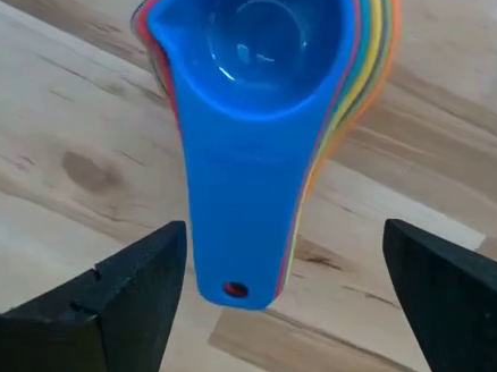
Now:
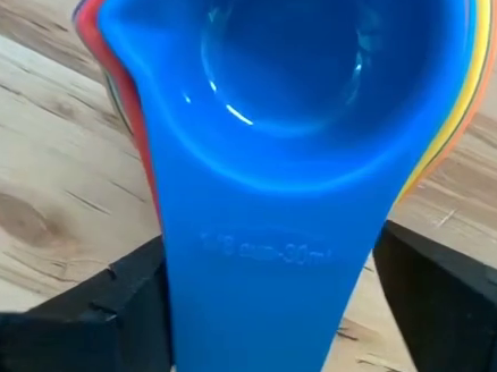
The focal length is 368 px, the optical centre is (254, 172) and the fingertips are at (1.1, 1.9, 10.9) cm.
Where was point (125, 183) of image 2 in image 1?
[159, 143]
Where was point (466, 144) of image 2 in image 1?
[418, 107]
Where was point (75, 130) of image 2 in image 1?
[123, 104]
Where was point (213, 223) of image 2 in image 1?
[215, 140]
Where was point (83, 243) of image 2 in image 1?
[130, 191]
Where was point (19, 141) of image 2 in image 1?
[84, 112]
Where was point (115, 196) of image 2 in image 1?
[152, 153]
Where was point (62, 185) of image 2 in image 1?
[114, 145]
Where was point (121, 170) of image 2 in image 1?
[157, 133]
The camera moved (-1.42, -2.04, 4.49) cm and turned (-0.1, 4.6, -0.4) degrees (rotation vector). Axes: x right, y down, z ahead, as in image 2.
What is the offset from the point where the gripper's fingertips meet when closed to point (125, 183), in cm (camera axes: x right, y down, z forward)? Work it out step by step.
In image 1: (159, 143)
Lens distortion: small
With the camera's turn undone = (159, 143) rotated by (0.1, -4.6, 0.4) degrees = (127, 141)
Parallax in y = 141 − 183 = -42 px
Pixels from centre = 141 − 172 = -31 px
Depth = (focal length × move down − pixels from centre × move ahead) ÷ parallax = (368 × (-2.04) − (-31) × 4.49) ÷ (-42) = (-750.72 − (-139.19)) ÷ (-42) = -611.53 ÷ (-42) = 14.6 cm
Right of the camera = (x − centre x) × depth ÷ focal length = (125 − 254) × 14.6 ÷ 368 = -5.1 cm
Down from the camera = (y − centre y) × depth ÷ focal length = (183 − 172) × 14.6 ÷ 368 = 0.4 cm
From the fingertips = (right, down, depth) − fingertips = (-5.1, 0.4, 14.6) − (1.1, 1.9, 10.9) = (-6.2, -1.5, 3.7) cm
Would the fingertips close on that exact spot? no
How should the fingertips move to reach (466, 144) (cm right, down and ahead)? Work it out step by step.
In image 1: (418, 107)
Lens distortion: small
With the camera's turn undone = (418, 107) rotated by (0.1, -4.6, 0.4) degrees = (384, 109)
Parallax in x = 384 − 466 = -82 px
Pixels from centre = 384 − 254 = 130 px
Depth = (focal length × move right − pixels from centre × move ahead) ÷ parallax = (368 × (-1.42) − 130 × 4.49) ÷ (-82) = (-522.56 − 583.7) ÷ (-82) = -1106.26 ÷ (-82) = 13.5 cm
Right of the camera = (x − centre x) × depth ÷ focal length = (466 − 254) × 13.5 ÷ 368 = 7.8 cm
Down from the camera = (y − centre y) × depth ÷ focal length = (144 − 172) × 13.5 ÷ 368 = -1.0 cm
From the fingertips = (right, down, depth) − fingertips = (7.8, -1.0, 13.5) − (1.1, 1.9, 10.9) = (6.7, -2.9, 2.6) cm
Would the fingertips close on that exact spot? no
